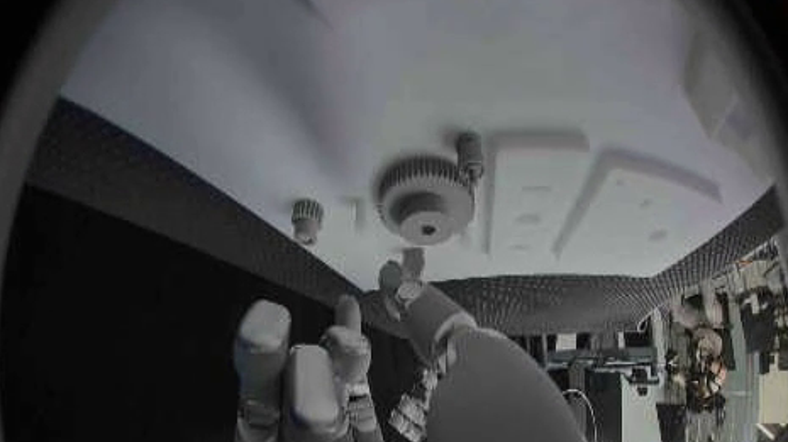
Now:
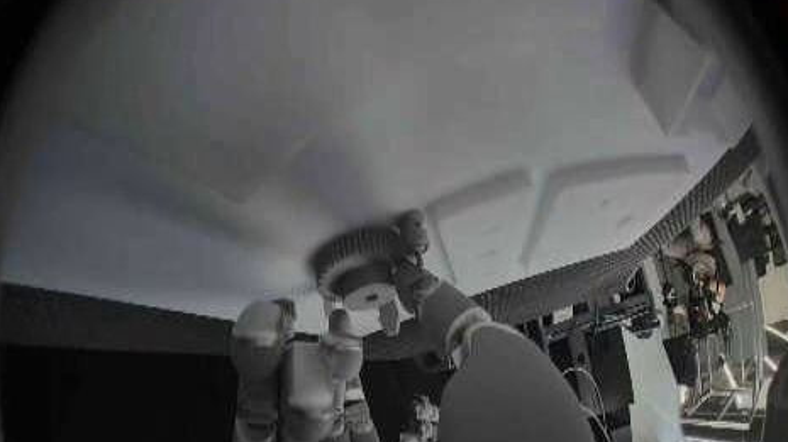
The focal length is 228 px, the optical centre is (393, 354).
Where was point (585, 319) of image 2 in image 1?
[588, 354]
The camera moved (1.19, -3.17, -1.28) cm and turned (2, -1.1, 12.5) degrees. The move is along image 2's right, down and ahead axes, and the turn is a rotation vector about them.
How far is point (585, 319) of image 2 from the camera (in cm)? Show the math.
In image 1: (588, 354)
Lens distortion: too large to triangulate
Depth by eye ≈ 77.3 cm
